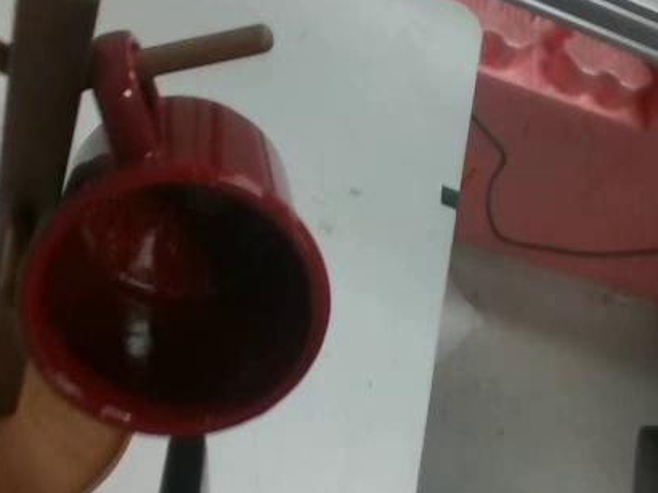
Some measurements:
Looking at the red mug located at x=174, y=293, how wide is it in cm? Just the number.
8.9
